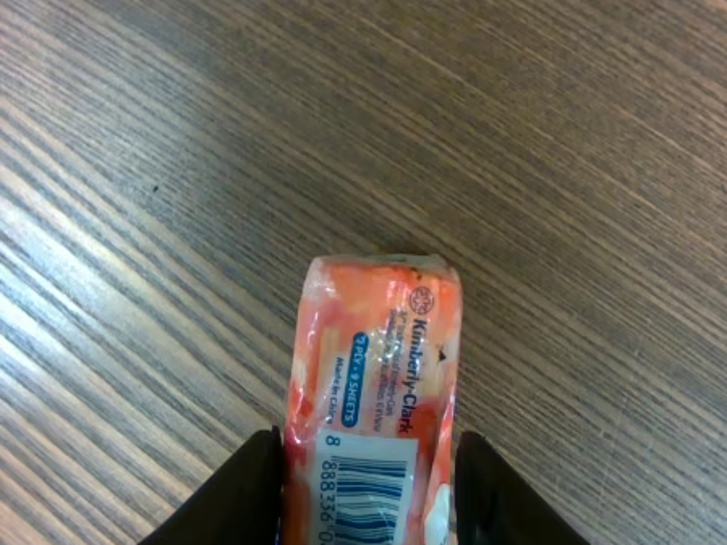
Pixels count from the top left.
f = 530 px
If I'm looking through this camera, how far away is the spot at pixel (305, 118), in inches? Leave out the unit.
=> 5.3
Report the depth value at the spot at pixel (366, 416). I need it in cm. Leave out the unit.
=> 8.4
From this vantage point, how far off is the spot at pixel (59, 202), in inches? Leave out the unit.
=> 5.7
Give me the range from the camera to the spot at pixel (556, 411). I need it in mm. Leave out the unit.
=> 129
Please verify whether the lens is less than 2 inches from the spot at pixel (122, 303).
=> No.
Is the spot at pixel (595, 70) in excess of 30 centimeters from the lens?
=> No.
